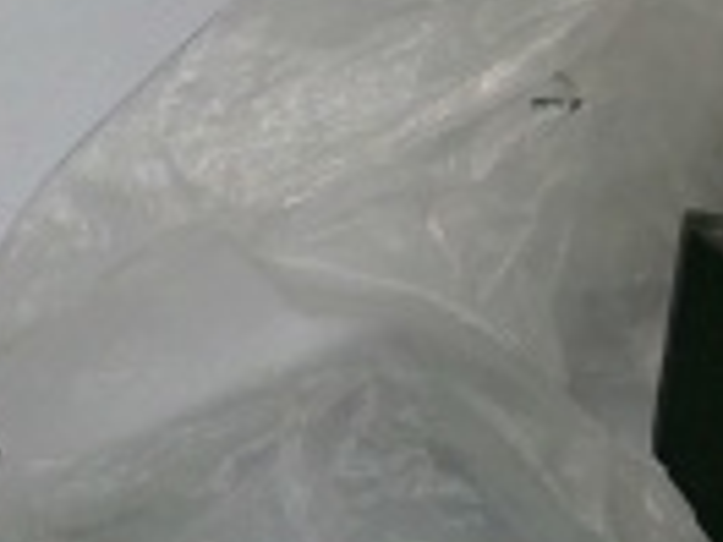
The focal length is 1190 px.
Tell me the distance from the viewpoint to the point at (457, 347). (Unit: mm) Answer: 119 mm
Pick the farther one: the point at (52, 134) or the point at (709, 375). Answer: the point at (52, 134)
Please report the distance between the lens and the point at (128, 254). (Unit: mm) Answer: 130 mm
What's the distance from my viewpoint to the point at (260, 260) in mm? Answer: 131 mm
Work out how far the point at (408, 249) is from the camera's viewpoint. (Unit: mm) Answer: 132 mm
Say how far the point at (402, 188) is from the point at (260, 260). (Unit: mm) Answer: 20 mm
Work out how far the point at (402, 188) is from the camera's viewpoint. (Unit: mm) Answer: 139 mm
